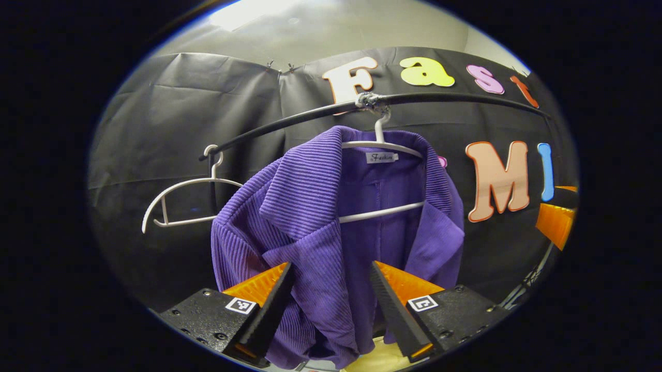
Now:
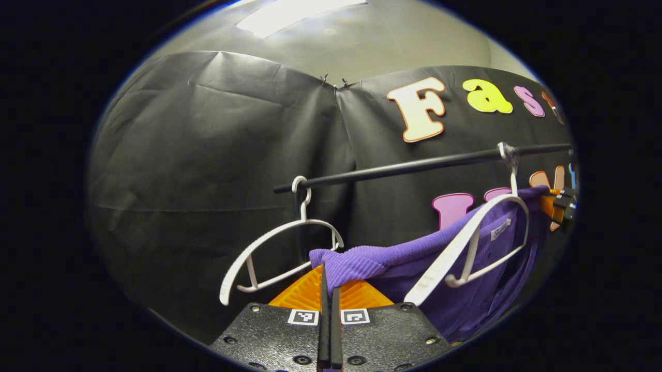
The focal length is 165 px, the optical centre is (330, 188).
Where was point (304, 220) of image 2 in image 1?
[213, 178]
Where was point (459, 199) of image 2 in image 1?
hidden
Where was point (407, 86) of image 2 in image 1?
[342, 66]
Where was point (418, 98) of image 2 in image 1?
[349, 76]
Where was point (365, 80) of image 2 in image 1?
[309, 64]
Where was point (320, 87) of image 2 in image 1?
[263, 72]
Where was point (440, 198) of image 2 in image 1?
hidden
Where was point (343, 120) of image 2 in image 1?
[280, 99]
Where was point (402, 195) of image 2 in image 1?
hidden
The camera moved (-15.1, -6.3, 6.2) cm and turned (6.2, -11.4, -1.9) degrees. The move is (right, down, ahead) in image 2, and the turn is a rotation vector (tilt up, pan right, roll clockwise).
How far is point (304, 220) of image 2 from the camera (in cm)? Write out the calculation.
In image 1: (213, 178)
Lens distortion: too large to triangulate
Depth ≈ 28.5 cm
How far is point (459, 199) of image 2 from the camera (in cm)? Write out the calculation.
In image 1: hidden, so can't triangulate
Depth ≈ 42.6 cm
